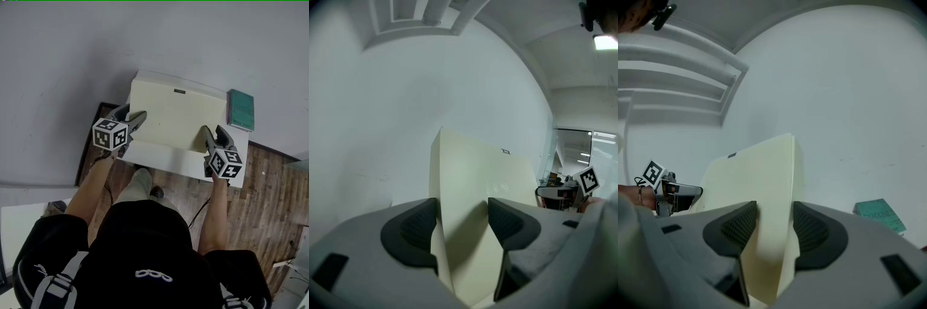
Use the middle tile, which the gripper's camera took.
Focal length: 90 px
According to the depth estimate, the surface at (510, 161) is 15.7 cm from the camera.
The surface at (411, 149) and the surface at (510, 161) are 47.7 cm apart.
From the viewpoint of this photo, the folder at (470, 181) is 10.7 cm away.
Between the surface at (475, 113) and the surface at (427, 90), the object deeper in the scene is the surface at (475, 113).
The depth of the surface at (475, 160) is 12.0 cm.
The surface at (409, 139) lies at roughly 44.6 cm from the camera.
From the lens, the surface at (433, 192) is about 9.9 cm away.
